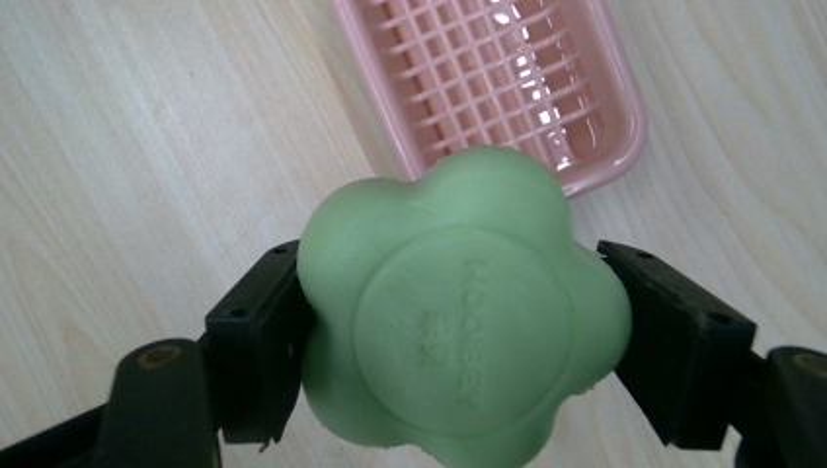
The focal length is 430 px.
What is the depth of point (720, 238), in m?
0.18
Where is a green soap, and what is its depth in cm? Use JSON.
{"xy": [474, 326], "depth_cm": 6.0}
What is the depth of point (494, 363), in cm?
6.1
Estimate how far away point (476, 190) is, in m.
0.06
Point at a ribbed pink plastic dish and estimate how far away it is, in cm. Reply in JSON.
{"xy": [492, 73], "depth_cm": 16.0}
